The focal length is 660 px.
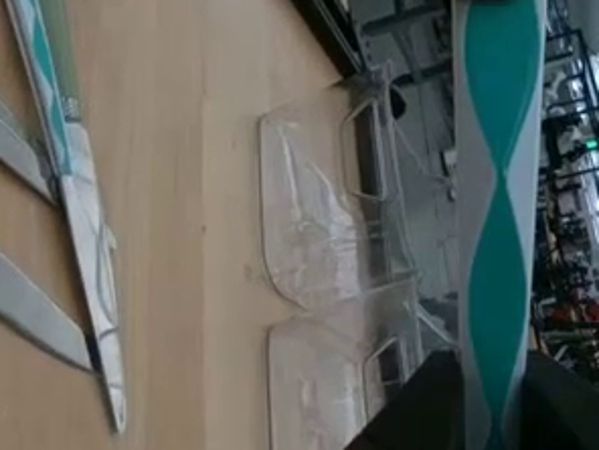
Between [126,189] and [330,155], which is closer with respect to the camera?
[126,189]

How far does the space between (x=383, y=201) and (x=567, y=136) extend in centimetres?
445.3

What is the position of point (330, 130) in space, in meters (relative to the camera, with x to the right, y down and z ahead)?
(0.024, -0.066, 0.475)

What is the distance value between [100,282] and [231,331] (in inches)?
4.46

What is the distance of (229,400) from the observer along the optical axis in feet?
1.244

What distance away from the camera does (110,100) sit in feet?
1.140

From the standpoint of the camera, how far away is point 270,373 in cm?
42.4

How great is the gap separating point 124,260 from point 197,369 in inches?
2.87

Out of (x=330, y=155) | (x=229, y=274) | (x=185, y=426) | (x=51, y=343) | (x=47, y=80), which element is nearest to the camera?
(x=51, y=343)

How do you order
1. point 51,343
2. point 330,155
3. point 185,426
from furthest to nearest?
point 330,155, point 185,426, point 51,343

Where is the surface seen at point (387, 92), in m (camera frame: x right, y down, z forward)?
(0.062, -0.092, 0.458)

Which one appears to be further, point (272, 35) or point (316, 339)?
point (272, 35)

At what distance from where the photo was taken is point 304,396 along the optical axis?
0.459 m

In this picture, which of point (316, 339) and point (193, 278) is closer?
point (193, 278)

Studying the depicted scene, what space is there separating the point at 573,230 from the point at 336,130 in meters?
4.330

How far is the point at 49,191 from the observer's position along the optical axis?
0.290 meters

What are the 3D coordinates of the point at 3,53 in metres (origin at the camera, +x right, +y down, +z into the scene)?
(-0.115, -0.067, 0.290)

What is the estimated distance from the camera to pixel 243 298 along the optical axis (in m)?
0.422

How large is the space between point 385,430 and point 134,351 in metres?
0.259

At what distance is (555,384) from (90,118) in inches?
11.23

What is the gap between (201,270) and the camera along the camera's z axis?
386 millimetres

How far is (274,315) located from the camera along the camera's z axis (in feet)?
1.493

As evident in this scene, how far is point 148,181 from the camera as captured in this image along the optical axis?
360 millimetres
